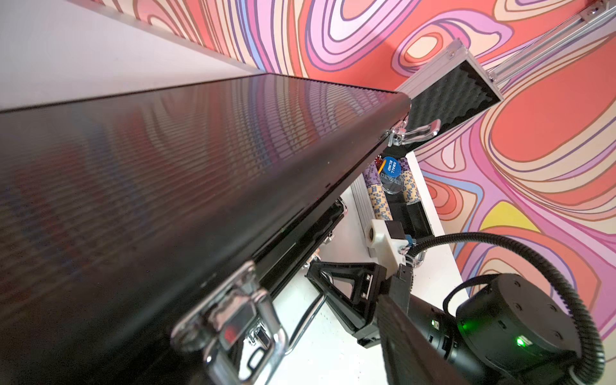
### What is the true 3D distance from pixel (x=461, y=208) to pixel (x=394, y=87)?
15.1 in

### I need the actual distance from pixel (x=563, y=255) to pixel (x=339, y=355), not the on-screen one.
22.0 in

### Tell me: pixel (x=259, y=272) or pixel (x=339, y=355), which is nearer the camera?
Pixel (x=259, y=272)

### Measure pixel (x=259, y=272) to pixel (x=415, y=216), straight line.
19.7 in

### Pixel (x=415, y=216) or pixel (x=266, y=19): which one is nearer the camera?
Pixel (x=266, y=19)

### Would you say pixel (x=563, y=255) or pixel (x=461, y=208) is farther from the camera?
Pixel (x=461, y=208)

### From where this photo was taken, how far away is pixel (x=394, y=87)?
21.7 in

